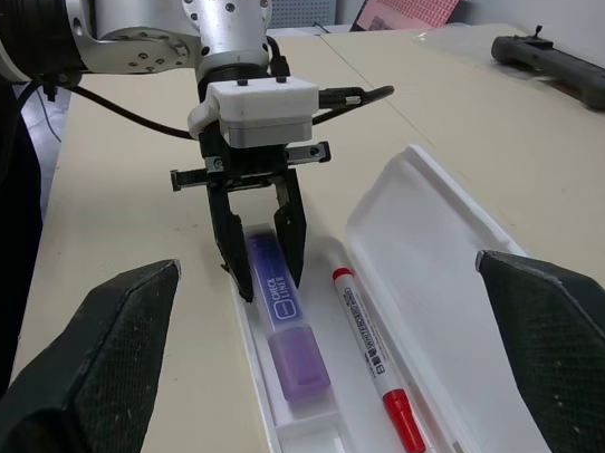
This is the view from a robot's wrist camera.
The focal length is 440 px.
Okay, how far behind point (108, 28) does point (345, 220) sit?
A: 56.3 centimeters B: 26.5 centimeters C: 5.9 centimeters D: 12.4 centimeters
D: 12.4 centimeters
How far do you reckon point (130, 331) is from point (345, 220)?
A: 30.7 centimeters B: 16.2 centimeters
A: 30.7 centimeters
Going by depth from the camera, is point (230, 137) the nearer one relative to point (343, 103)?
A: Yes B: No
A: Yes
For this image, determine the depth of point (520, 353).
A: 5.1 centimeters B: 3.1 centimeters C: 8.6 centimeters
C: 8.6 centimeters
I want to know how far point (355, 304) is from the camera.
A: 57.3 centimeters B: 81.2 centimeters C: 40.5 centimeters D: 28.6 centimeters
D: 28.6 centimeters
